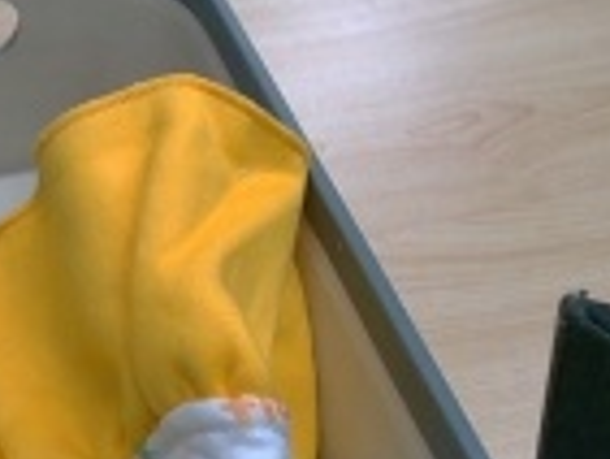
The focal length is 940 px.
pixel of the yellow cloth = 131,279
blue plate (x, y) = No blue plate in this image
